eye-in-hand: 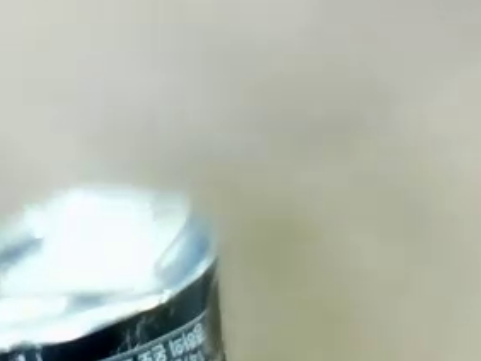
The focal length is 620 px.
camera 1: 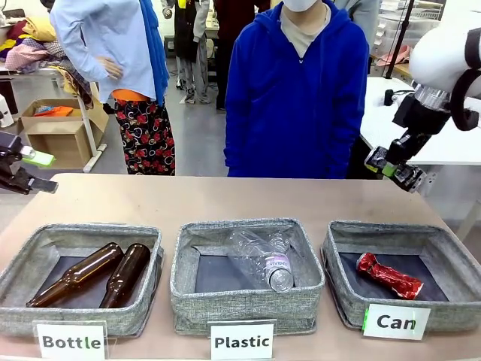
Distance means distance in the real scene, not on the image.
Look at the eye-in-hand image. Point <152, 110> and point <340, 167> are 100 mm apart.
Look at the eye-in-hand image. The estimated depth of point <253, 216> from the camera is 319 mm.
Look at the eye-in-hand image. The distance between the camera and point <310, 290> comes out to 324 mm.
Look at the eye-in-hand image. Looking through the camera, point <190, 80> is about 311 mm away.
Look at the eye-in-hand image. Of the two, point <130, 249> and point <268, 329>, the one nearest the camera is point <130, 249>.
